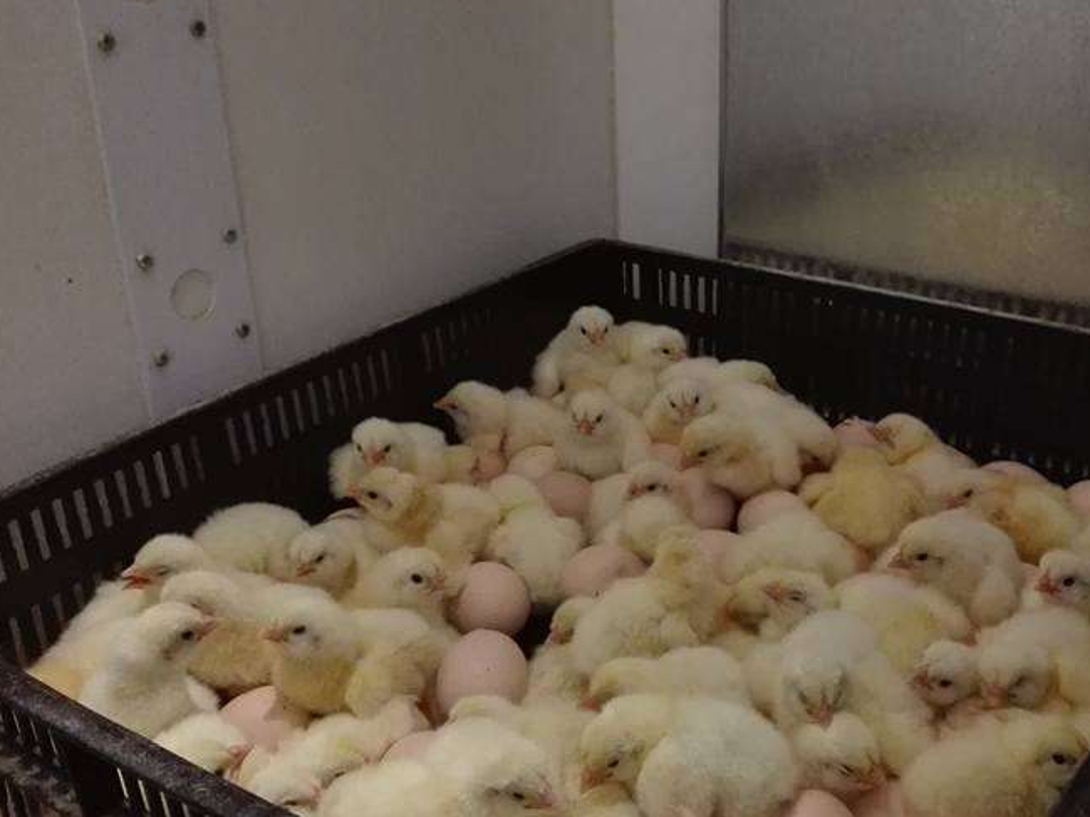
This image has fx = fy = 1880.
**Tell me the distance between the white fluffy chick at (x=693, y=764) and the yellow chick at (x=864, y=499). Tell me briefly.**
Close to 24.9 centimeters.

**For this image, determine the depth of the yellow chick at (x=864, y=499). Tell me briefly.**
About 99.0 centimeters from the camera.

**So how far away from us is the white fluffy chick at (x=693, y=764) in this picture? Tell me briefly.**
Roughly 78.1 centimeters.

